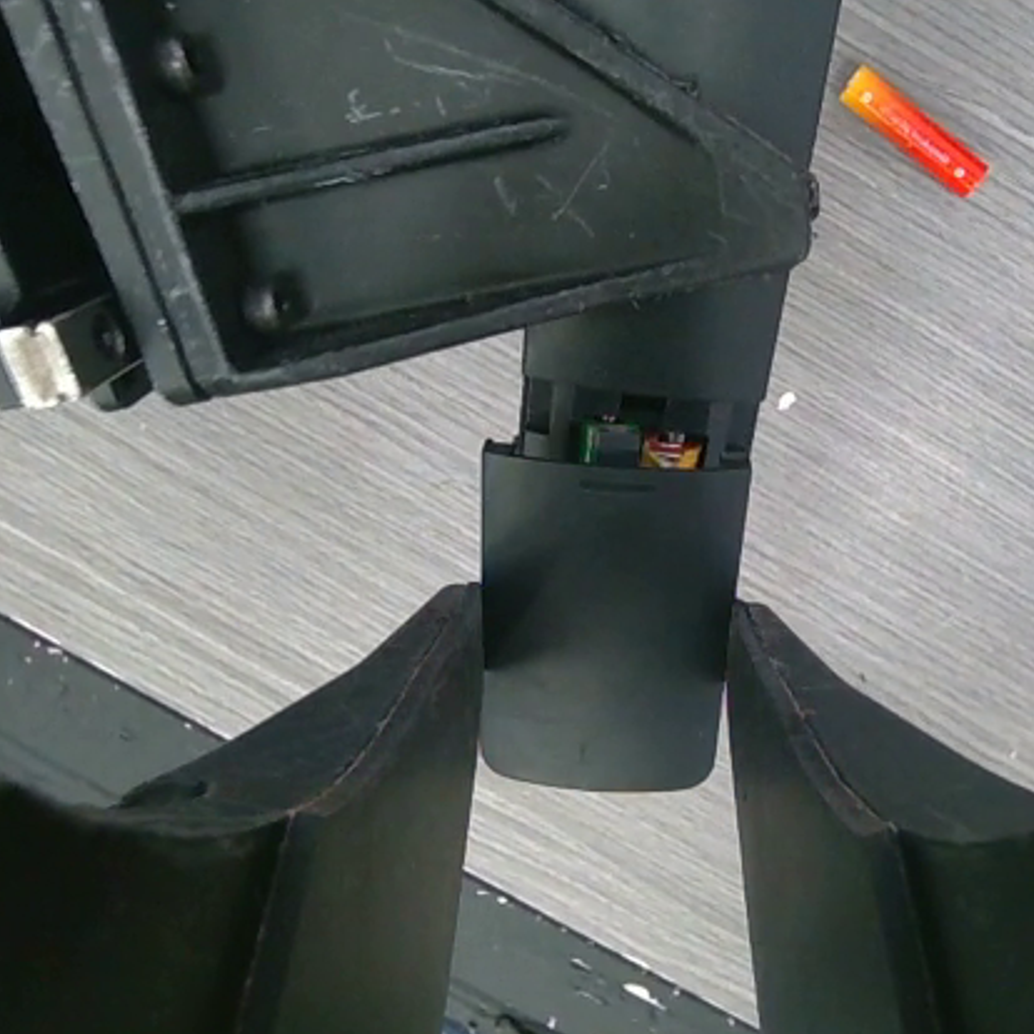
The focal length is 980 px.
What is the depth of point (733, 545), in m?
0.140
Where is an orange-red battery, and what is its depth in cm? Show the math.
Position in the image: (872, 96)
Edge pixels: (852, 81), (978, 187)
Span in pixels = sqrt((978 - 852)**2 + (187 - 81)**2) = 165 px
Physical span ~ 4.2 cm
Distance = focal length * physical span / span in pixels = 980 * 4.2 / 165 = 24.9 cm
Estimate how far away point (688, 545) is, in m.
0.137
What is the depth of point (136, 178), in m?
0.109
